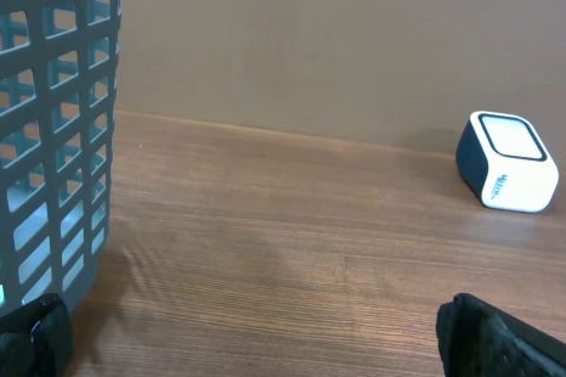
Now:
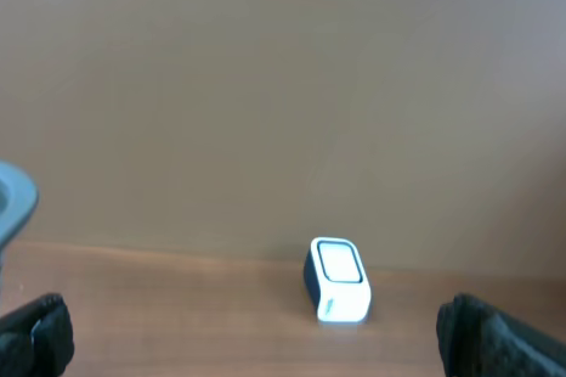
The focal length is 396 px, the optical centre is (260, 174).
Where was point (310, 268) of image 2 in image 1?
[470, 142]
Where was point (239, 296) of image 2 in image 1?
[378, 174]
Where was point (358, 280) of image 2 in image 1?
[540, 157]
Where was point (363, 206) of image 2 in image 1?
[541, 78]
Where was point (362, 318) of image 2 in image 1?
[544, 205]
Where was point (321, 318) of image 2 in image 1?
[486, 202]
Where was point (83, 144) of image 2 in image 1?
out of view
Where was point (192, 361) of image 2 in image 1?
[330, 224]
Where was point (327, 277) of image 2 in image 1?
[496, 151]
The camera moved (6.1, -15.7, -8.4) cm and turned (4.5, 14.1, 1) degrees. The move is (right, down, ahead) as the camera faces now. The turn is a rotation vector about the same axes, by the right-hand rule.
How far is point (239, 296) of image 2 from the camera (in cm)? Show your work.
Match in image 1: (378, 174)
Lens distortion: small
Corrected for the turn = (378, 174) rotated by (-4.5, -14.1, -1) degrees = (278, 204)
Shift in y = 204 - 296 = -92 px
Pixels from centre = 204 - 174 = 30 px
Depth = (focal length * move down - pixels from centre * move ahead) / shift = (396 * (-15.7) - 30 * (-8.4)) / (-92) = (-6217.2 - (-252)) / (-92) = -5965.2 / (-92) = 64.8 cm
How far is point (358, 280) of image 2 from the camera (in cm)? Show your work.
Match in image 1: (540, 157)
Lens distortion: small
Corrected for the turn = (540, 157) rotated by (-4.5, -14.1, -1) degrees = (413, 185)
Shift in y = 185 - 280 = -95 px
Pixels from centre = 185 - 174 = 11 px
Depth = (focal length * move down - pixels from centre * move ahead) / shift = (396 * (-15.7) - 11 * (-8.4)) / (-95) = (-6217.2 - (-92.4)) / (-95) = -6124.8 / (-95) = 64.5 cm
